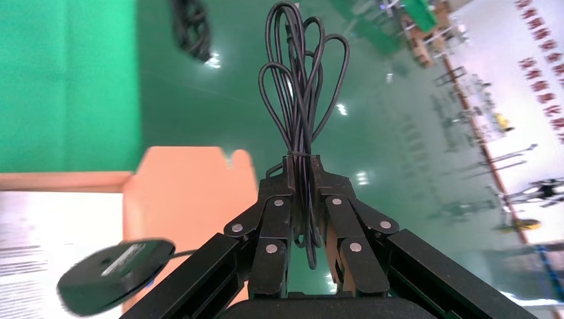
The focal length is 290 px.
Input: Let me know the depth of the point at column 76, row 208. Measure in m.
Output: 0.401 m
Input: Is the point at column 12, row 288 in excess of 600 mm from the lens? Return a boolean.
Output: False
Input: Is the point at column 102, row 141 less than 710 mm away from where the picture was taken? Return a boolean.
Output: True
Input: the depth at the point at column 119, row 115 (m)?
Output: 0.487 m
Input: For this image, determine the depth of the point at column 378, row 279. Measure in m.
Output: 0.077 m
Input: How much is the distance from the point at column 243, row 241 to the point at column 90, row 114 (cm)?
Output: 47.7 cm
